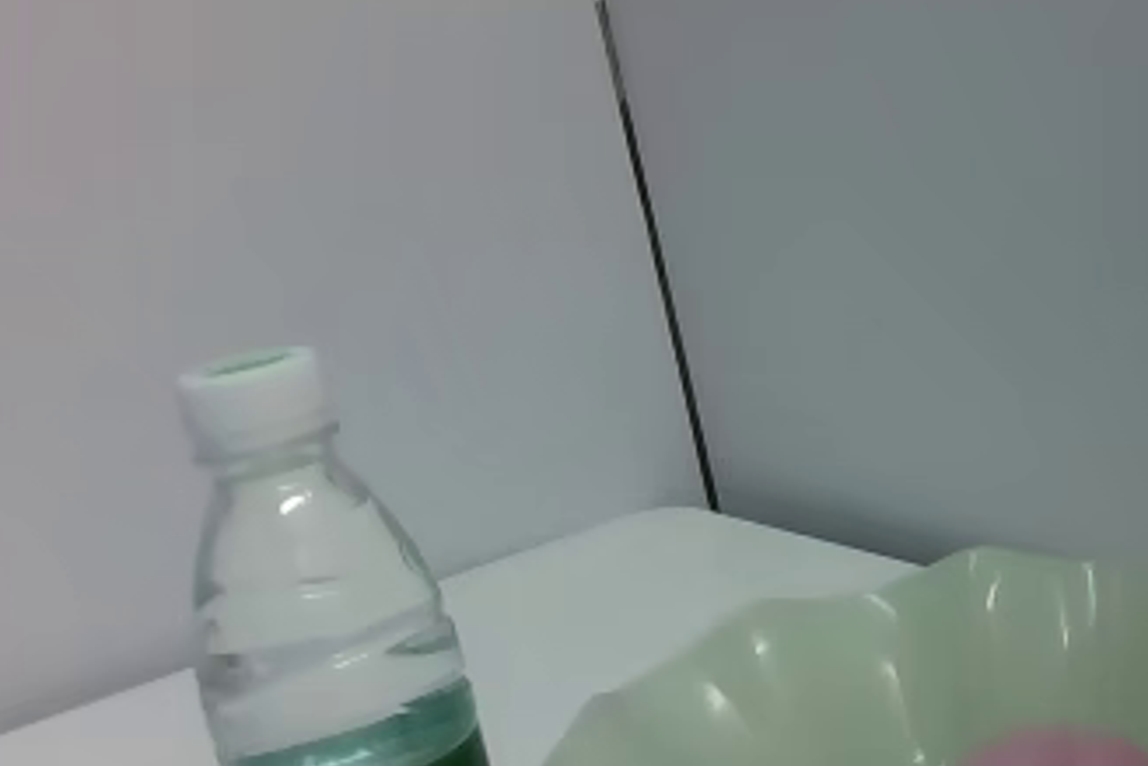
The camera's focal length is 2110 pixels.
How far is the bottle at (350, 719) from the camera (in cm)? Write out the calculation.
True size ≈ 5.7 cm
Edges: (219, 753), (467, 689)
Apparent size = √((467 - 219)² + (753 - 689)²) = 256 px
Distance = focal length × true size / apparent size = 2110 × 5.7 / 256 = 47.0 cm
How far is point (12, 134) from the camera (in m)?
0.81
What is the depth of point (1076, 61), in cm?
67.0
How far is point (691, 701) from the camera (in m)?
0.59
